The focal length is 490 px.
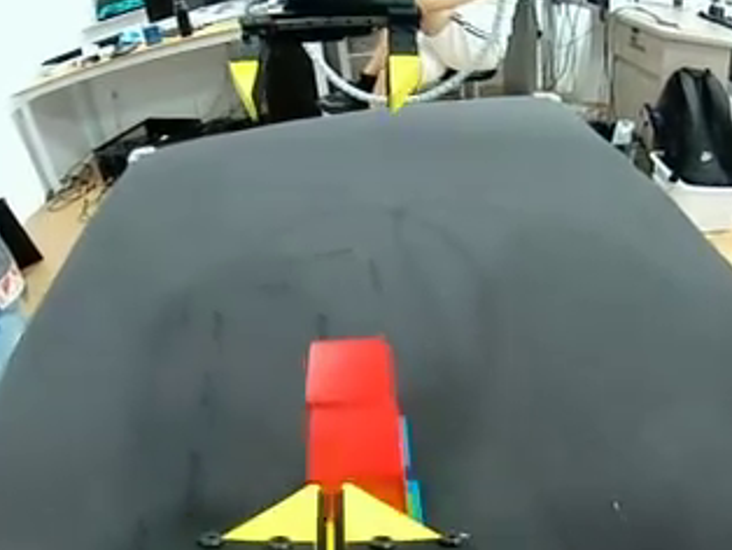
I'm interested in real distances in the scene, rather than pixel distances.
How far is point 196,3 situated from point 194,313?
274.8cm

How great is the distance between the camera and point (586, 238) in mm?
426

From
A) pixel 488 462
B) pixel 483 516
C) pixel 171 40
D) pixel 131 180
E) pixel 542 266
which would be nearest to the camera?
pixel 483 516

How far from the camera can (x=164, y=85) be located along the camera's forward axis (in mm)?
2925

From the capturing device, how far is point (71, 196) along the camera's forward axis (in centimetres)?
251.2

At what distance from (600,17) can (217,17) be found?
1.99 m

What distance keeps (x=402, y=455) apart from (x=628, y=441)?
0.638ft

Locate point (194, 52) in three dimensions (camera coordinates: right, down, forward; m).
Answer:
(-1.079, -1.463, 2.816)

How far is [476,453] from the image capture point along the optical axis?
27.1 centimetres

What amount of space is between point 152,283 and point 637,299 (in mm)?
434

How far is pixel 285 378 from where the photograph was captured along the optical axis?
0.33 metres

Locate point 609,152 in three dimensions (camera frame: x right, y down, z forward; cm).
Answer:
(31.5, -16.0, 56.6)

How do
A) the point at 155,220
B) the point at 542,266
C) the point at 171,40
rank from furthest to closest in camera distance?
the point at 171,40 > the point at 155,220 > the point at 542,266

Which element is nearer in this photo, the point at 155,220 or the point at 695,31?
the point at 155,220

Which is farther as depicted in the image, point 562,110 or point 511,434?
point 562,110

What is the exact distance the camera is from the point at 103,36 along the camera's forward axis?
2669mm

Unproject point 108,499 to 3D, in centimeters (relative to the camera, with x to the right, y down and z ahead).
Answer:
(-16.3, 14.3, 25.8)

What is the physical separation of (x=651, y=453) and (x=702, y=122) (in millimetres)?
1790

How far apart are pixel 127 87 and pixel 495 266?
3.30 meters

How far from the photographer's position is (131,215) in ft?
1.83

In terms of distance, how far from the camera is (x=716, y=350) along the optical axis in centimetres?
30.4

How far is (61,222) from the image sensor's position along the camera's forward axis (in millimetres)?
2264

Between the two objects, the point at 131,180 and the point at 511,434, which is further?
the point at 131,180
